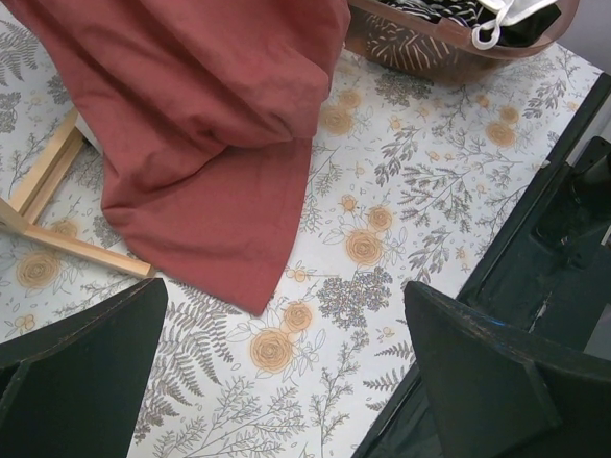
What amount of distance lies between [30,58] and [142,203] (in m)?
0.271

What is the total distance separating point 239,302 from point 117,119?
0.206 metres

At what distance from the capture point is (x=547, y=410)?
6.8 centimetres

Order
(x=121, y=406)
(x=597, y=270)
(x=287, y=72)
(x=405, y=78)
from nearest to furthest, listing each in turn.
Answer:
(x=121, y=406), (x=287, y=72), (x=597, y=270), (x=405, y=78)

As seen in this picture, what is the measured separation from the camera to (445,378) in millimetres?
112

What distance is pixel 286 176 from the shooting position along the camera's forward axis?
45.1cm

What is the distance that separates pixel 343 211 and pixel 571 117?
0.376 meters

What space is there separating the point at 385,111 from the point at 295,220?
20.3 cm

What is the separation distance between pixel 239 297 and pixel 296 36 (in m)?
0.261

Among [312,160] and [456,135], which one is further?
[456,135]

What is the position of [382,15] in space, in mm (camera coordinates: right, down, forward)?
(86, -241, 468)

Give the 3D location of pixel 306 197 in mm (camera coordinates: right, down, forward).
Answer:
(0, -35, 459)

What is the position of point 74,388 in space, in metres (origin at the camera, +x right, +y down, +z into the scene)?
(-0.050, 0.034, 0.084)

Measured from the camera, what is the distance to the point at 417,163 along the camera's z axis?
0.503m

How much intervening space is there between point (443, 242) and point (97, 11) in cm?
40.3

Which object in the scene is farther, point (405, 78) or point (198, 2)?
point (405, 78)

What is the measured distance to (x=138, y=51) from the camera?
1.176 ft

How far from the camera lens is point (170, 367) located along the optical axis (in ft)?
1.184

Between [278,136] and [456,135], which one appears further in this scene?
[456,135]

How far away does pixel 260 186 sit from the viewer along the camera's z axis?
440mm

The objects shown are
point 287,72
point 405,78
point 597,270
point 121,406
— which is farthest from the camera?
point 405,78

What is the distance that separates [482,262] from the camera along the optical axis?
0.460 metres

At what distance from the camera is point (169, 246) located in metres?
0.392
